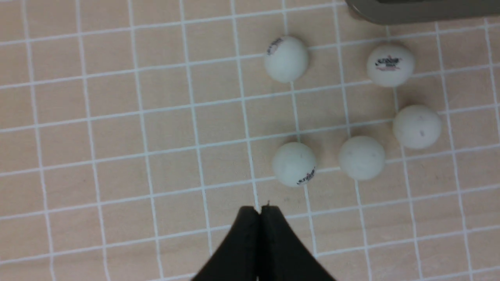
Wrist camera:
the table tennis ball near (287, 57) - width ... 0.037 m
